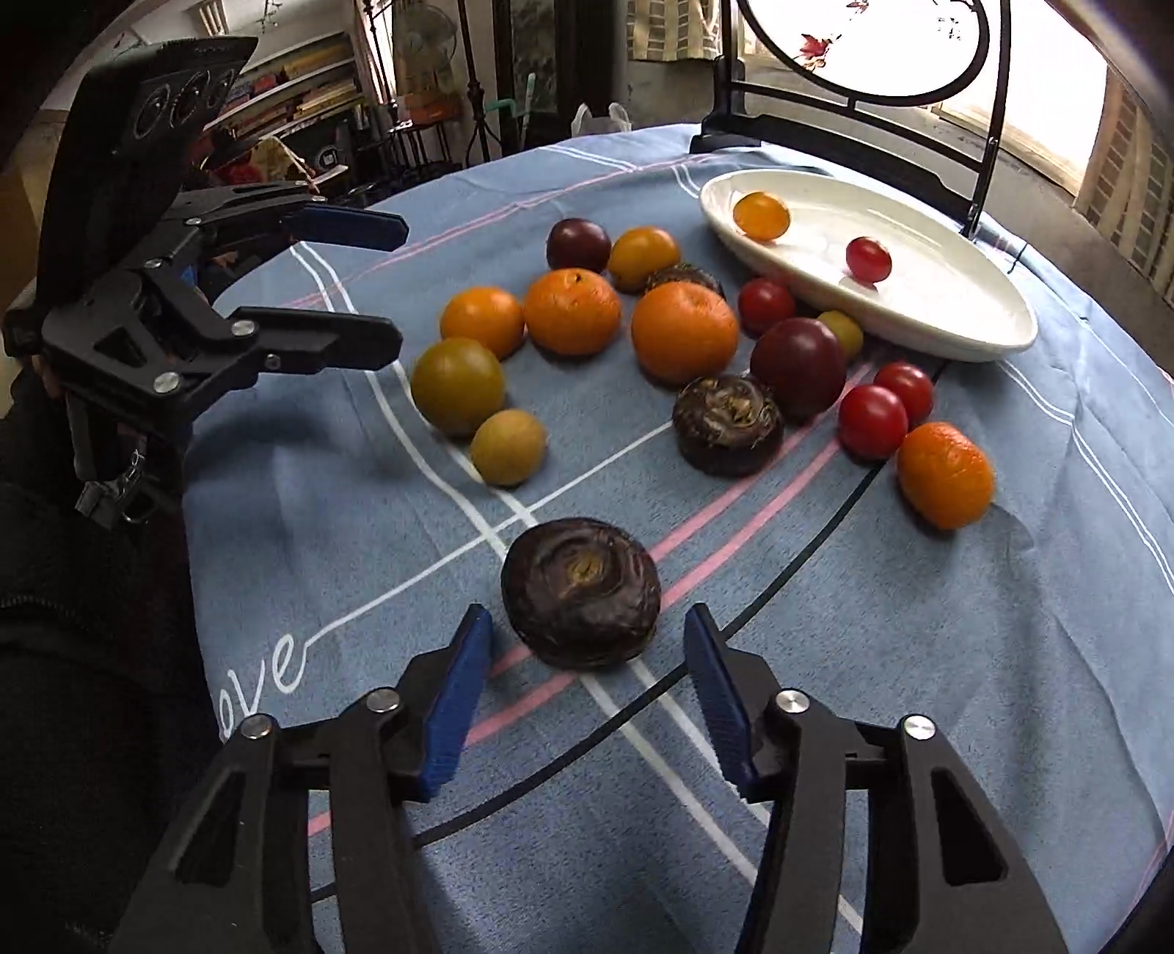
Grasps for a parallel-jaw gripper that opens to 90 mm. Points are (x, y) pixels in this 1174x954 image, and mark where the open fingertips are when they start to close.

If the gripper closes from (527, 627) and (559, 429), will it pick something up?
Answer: No

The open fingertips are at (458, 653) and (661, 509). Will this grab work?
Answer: Yes

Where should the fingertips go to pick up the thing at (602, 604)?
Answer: [[469, 611], [690, 578]]

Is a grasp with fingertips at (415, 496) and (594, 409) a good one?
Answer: Yes

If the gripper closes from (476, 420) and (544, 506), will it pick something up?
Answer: No

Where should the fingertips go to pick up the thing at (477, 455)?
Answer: [[461, 502], [559, 415]]

